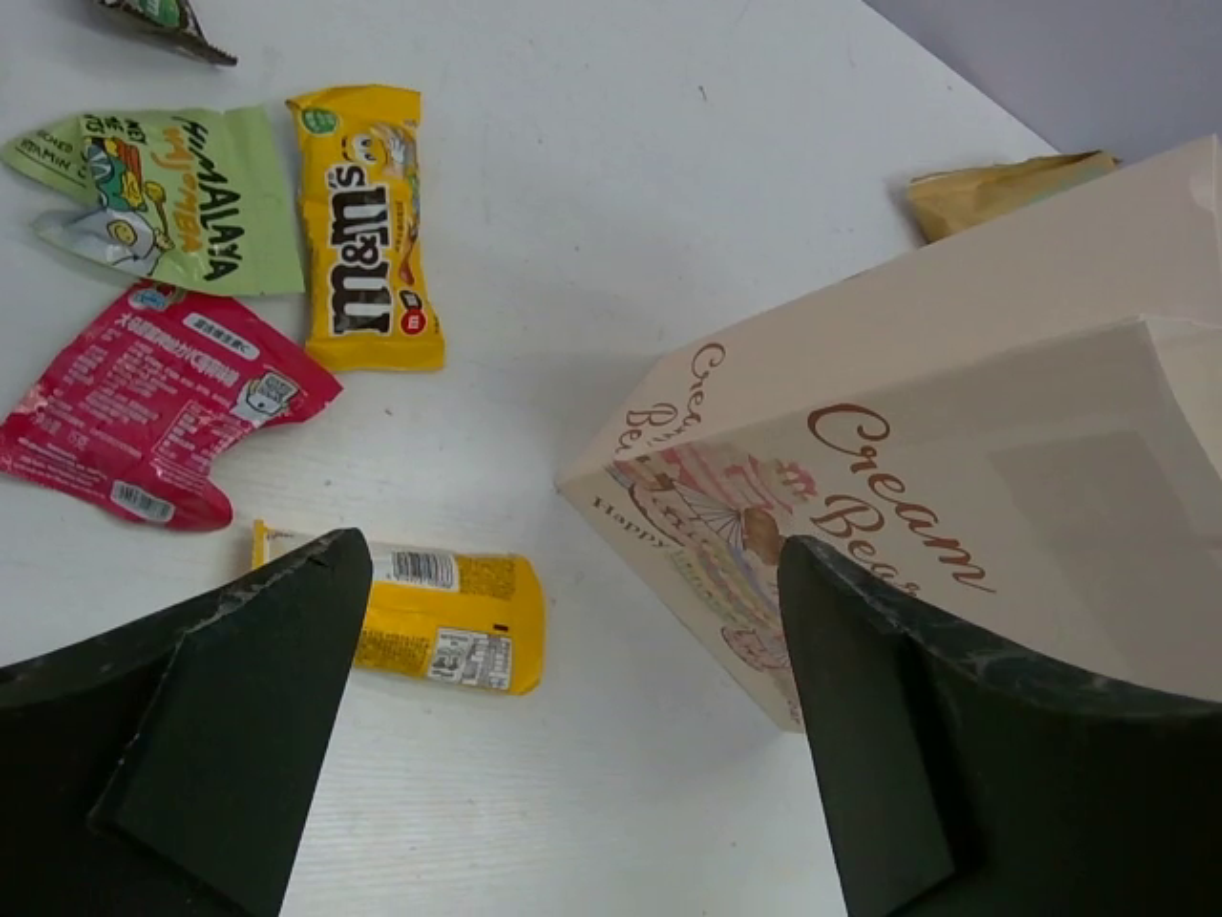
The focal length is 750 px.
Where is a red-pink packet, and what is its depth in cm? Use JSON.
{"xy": [165, 400], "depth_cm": 28.8}
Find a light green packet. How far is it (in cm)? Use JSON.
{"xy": [184, 193], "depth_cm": 30.7}
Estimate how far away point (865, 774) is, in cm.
10.0
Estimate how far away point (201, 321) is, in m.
0.306
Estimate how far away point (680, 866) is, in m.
0.392
